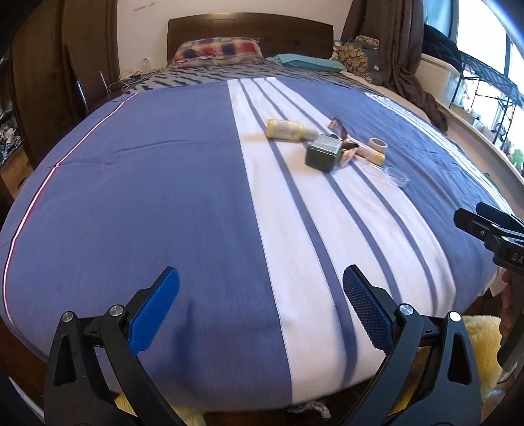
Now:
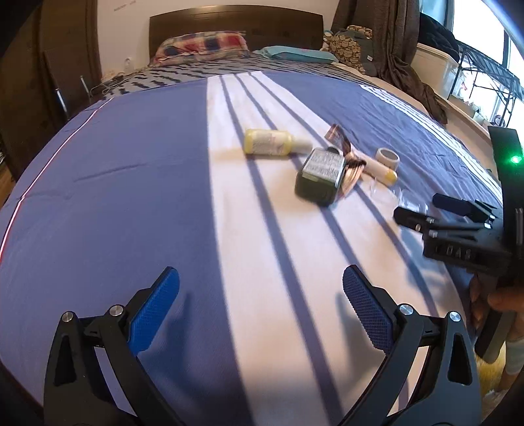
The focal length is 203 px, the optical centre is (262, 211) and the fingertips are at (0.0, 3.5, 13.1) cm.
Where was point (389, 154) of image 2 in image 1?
[379, 142]
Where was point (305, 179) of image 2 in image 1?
[313, 149]
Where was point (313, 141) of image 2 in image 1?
[318, 130]
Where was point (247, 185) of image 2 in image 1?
[271, 157]
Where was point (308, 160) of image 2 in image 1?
[314, 141]
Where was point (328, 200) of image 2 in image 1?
[329, 167]
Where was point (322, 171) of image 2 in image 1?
[324, 146]
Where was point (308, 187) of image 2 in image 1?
[314, 156]
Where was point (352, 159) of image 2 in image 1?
[348, 143]
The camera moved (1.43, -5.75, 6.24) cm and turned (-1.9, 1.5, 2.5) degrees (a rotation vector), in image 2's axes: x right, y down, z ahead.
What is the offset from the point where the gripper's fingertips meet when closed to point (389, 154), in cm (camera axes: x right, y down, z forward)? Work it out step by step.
Match in image 1: (379, 142)
Lens distortion: too large to triangulate
Depth by eye ≈ 22.4 cm
Right of the camera ≈ 16.9 cm
Down from the camera ≈ -7.6 cm
Offset = (right, down, depth) − fingertips = (16.9, -7.6, 22.4) − (0.0, 3.5, 13.1) = (16.9, -11.1, 9.3) cm
Between the fingers? no
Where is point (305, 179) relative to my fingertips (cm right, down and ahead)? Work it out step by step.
Match in image 1: (313, 149)
Lens distortion: too large to triangulate
Depth by eye ≈ 17.8 cm
Right of the camera ≈ 3.9 cm
Down from the camera ≈ -3.0 cm
Offset = (right, down, depth) − fingertips = (3.9, -3.0, 17.8) − (0.0, 3.5, 13.1) = (3.9, -6.5, 4.7) cm
Between the fingers? no
